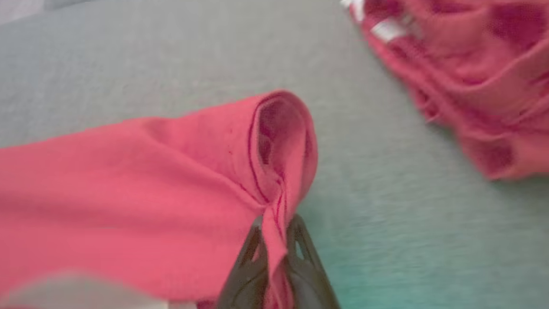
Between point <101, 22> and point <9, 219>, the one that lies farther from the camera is point <101, 22>.
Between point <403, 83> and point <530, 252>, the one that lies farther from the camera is point <403, 83>.
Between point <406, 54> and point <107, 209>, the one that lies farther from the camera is point <406, 54>.
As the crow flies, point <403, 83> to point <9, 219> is 20.8 cm.
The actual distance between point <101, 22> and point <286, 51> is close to 16.2 cm.
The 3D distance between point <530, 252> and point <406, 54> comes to 11.2 cm.
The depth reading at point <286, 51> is 19.6 cm.
